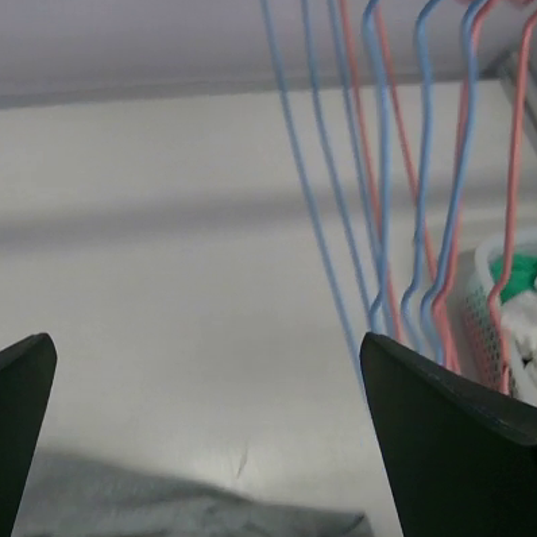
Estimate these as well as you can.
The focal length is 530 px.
- L/R of the cloth at x=105, y=530 w.r.t. gripper: Left.
- forward TCP travel left to the cloth at x=105, y=530: 4.8 cm.
